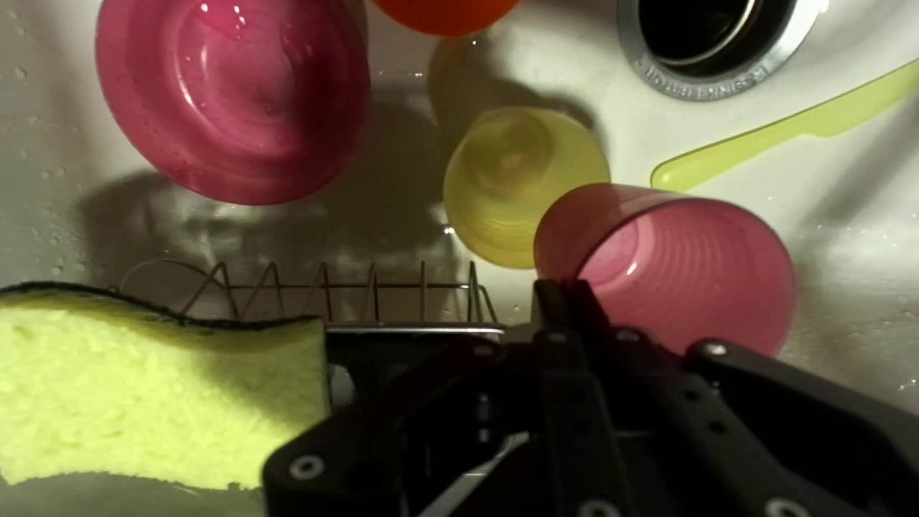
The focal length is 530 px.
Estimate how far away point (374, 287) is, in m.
0.327
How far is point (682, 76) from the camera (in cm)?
30.6
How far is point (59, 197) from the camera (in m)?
0.244
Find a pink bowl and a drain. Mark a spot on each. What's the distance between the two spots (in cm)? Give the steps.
Pink bowl: at (230, 143), depth ≈ 29.4 cm
Drain: at (708, 87), depth ≈ 30.8 cm
Difference across the image ≈ 27.5 cm
Depth difference = 30.8 - 29.4 = 1.4 cm
Distance = sqrt(difference across the image^2 + depth difference^2) = sqrt(27.5^2 + 1.4^2) = 27.5 cm
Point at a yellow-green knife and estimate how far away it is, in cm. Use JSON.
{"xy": [775, 136], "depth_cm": 31.9}
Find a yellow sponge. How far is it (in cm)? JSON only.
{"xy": [164, 394], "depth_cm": 17.4}
